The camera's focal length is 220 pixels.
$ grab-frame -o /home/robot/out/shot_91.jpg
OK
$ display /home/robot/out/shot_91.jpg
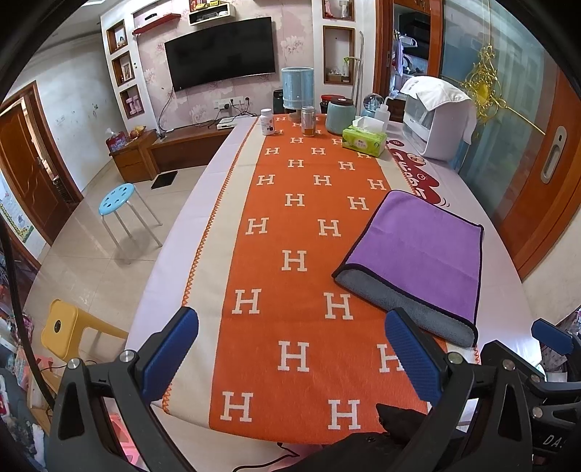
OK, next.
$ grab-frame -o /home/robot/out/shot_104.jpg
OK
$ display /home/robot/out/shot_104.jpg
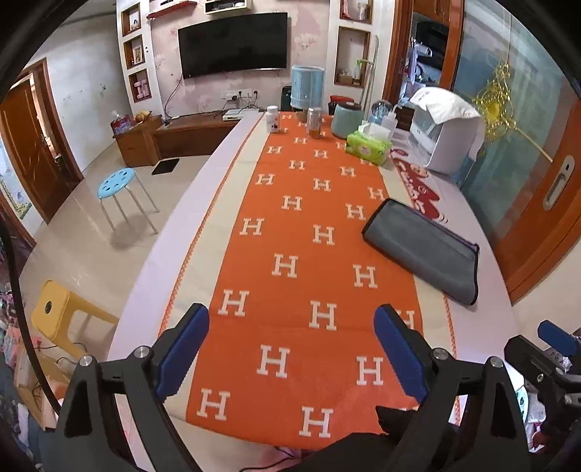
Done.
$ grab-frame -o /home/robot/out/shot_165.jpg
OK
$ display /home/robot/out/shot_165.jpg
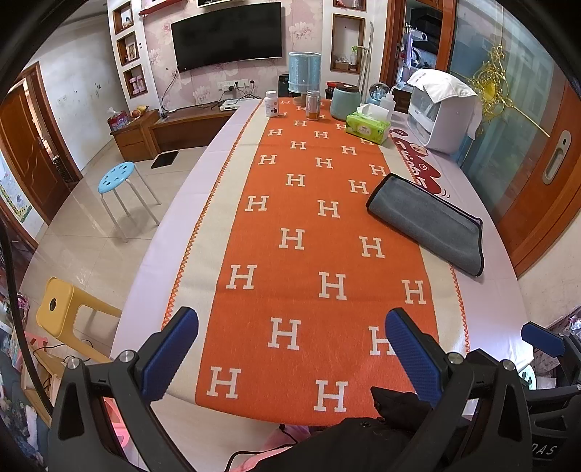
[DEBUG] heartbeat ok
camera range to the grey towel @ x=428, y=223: 41.4 cm
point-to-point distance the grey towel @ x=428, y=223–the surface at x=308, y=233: 26.7 cm
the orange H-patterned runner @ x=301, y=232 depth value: 41.3 cm
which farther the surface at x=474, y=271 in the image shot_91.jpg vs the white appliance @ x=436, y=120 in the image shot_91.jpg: the white appliance @ x=436, y=120 in the image shot_91.jpg
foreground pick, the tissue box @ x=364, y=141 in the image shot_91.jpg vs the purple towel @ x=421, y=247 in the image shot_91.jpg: the purple towel
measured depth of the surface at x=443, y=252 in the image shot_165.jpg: 36.7 cm
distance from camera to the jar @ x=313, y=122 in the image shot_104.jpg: 69.7 cm
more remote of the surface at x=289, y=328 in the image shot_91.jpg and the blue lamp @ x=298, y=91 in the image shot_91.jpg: the blue lamp @ x=298, y=91 in the image shot_91.jpg
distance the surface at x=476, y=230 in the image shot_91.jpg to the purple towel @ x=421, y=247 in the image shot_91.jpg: 21.0 cm
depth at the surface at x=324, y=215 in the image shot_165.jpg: 43.8 cm
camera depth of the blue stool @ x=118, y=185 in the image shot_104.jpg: 105.6 cm
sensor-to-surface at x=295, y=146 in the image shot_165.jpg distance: 60.2 cm
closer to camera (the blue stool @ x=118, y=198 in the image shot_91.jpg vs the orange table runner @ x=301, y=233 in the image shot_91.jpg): the orange table runner
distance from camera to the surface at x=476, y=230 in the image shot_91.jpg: 41.9 cm
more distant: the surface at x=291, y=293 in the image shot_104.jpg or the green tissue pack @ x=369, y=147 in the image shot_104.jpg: the green tissue pack @ x=369, y=147 in the image shot_104.jpg
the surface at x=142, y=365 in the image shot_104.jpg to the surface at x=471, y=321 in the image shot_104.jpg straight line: 51.1 cm
